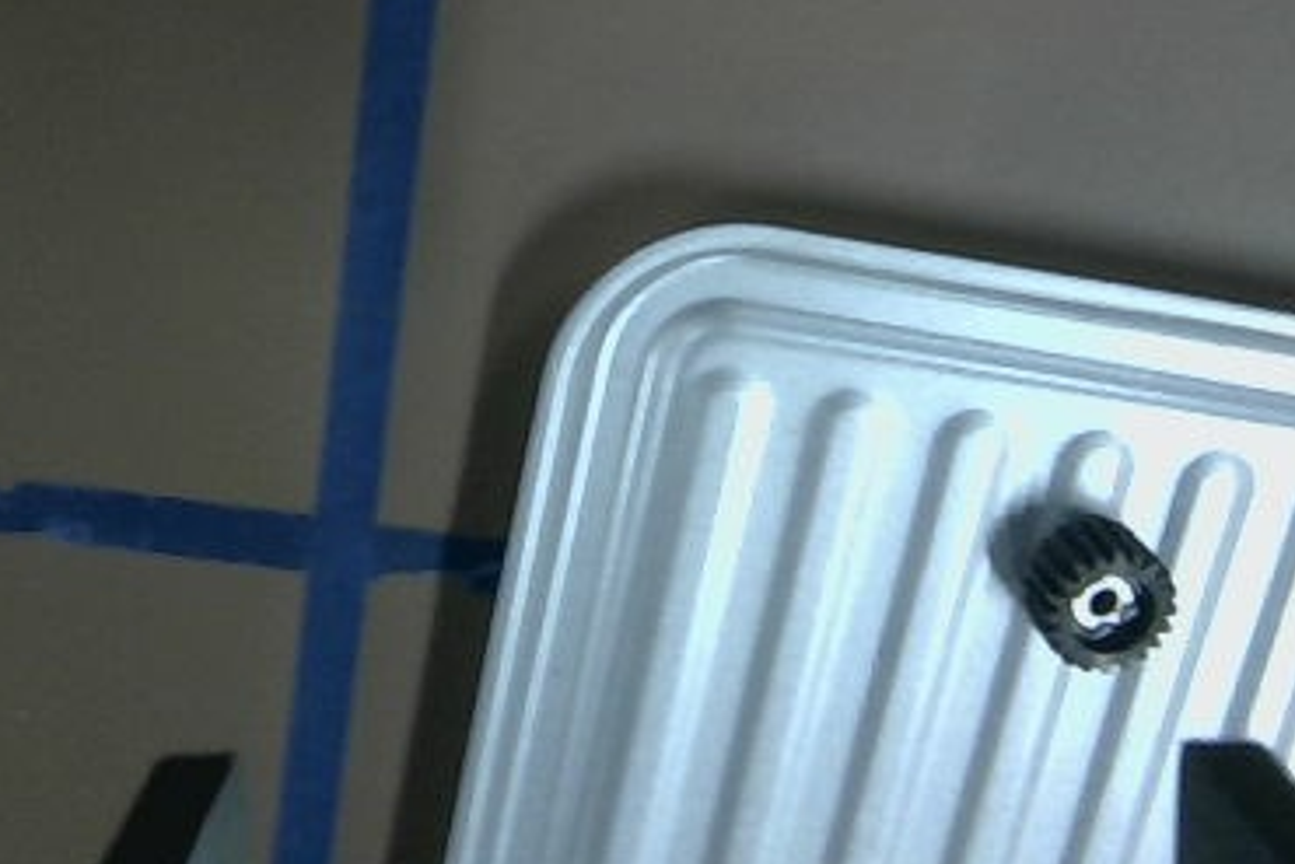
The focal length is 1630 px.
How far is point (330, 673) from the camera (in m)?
0.263
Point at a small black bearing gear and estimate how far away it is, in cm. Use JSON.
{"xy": [1100, 589], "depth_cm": 25.1}
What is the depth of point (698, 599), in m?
0.260
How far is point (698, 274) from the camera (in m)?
0.246
